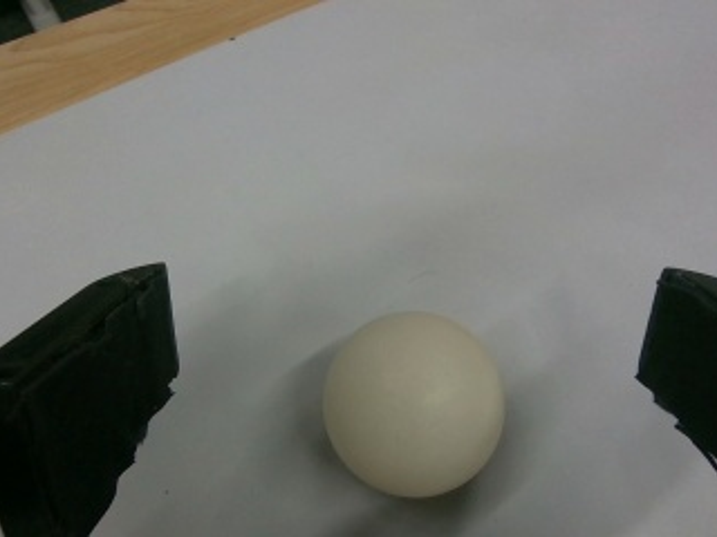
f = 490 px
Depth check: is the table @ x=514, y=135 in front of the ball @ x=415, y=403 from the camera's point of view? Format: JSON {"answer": false}
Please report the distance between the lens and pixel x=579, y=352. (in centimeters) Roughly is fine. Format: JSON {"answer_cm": 13}
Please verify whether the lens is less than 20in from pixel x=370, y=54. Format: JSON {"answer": true}
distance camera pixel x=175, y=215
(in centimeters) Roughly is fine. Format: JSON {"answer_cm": 16}
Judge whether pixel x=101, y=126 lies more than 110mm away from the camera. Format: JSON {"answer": true}
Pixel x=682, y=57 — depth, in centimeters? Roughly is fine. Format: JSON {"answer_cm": 20}
